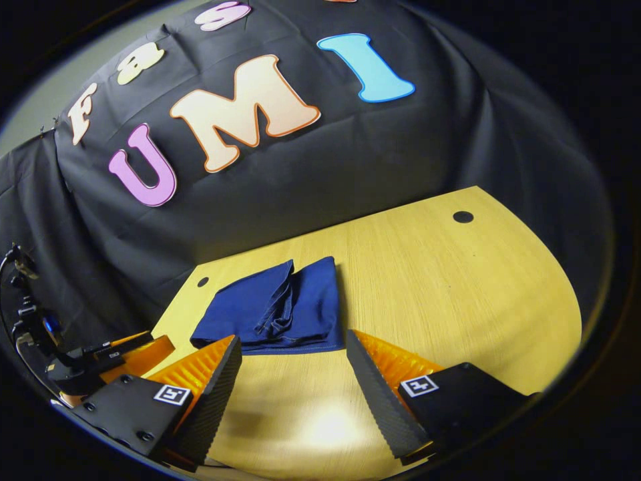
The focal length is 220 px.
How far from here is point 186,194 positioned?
58.5cm

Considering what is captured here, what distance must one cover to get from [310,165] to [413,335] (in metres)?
0.510

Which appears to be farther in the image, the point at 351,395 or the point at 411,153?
the point at 411,153

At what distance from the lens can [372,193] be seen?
603 millimetres

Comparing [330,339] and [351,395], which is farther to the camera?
[330,339]

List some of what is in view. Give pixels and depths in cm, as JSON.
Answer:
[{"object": "jeans", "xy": [274, 307], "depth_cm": 37.5}, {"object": "table", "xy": [465, 300], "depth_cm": 29.7}]

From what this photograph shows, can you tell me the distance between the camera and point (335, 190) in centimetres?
60.2

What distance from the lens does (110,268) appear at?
0.664 m

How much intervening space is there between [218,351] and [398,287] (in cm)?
35.4

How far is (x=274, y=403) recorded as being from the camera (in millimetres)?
243

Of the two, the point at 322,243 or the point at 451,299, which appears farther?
the point at 322,243

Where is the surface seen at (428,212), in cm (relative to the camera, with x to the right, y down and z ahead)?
(31.4, -9.3, 56.2)

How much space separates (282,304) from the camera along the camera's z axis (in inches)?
15.43

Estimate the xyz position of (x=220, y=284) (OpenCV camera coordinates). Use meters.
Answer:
(-0.315, 0.162, 0.619)

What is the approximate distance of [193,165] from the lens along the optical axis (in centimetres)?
53.1

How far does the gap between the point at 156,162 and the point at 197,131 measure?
0.187m

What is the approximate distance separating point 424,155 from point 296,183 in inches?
15.22

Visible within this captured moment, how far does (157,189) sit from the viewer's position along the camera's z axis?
55.4 cm
